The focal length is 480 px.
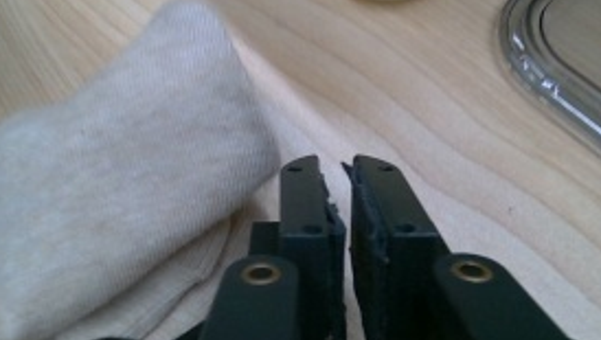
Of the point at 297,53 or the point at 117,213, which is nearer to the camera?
the point at 117,213

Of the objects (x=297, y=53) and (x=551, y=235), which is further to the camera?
(x=297, y=53)

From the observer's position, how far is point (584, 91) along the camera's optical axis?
0.473 feet

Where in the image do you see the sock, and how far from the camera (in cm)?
(95, 185), 9.7 cm

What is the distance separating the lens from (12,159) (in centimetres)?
9.7

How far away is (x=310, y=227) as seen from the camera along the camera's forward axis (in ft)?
0.23

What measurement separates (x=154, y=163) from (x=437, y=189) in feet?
0.25

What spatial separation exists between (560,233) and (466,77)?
54 millimetres

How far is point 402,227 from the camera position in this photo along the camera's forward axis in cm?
6.9

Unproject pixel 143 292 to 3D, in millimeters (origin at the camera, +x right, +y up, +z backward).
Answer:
(-35, -28, -107)

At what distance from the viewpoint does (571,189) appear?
135 mm

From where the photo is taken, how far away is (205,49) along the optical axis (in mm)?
100

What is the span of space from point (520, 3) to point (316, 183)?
0.12 meters

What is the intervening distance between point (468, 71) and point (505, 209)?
4.8cm

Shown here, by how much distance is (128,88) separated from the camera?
9.9 cm

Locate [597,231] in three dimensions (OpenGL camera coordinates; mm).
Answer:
(81, -17, -130)

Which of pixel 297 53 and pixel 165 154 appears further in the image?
pixel 297 53

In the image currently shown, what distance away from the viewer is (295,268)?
6.2 cm
